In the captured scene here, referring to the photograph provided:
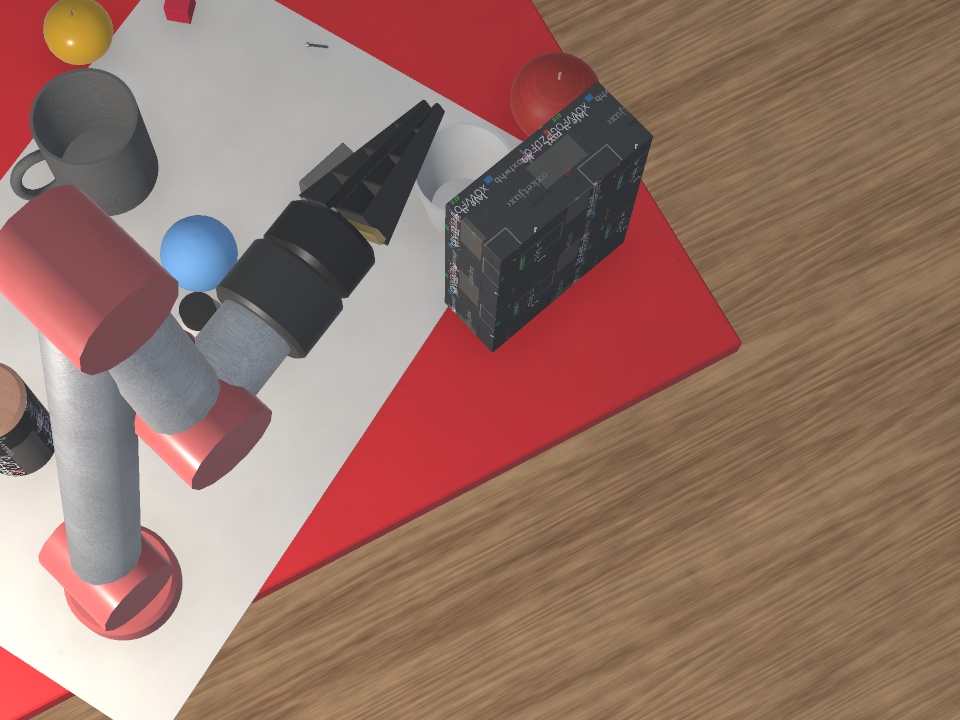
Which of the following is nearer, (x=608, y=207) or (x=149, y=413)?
(x=149, y=413)

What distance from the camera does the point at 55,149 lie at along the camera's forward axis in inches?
58.37

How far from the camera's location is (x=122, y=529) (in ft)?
3.870

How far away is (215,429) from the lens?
103.6cm

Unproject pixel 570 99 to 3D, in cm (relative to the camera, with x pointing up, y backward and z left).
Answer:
(22.9, -146.2, -7.9)

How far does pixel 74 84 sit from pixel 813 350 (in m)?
1.223

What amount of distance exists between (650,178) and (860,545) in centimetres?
59.7

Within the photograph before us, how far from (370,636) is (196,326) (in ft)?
2.974

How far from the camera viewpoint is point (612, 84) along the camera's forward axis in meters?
2.442

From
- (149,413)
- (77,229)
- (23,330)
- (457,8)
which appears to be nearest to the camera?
(77,229)

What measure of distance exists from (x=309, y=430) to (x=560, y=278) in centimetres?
25.3

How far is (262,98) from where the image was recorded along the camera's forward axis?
1534 mm

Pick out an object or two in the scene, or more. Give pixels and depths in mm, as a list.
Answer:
- ball (198, 252): 1417 mm

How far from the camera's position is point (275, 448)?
143.1cm

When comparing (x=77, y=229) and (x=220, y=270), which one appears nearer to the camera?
(x=77, y=229)

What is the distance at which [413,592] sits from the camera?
2204 mm

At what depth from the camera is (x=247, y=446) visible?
1089 mm

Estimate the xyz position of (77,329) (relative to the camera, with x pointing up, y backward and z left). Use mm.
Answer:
(16, -868, 210)
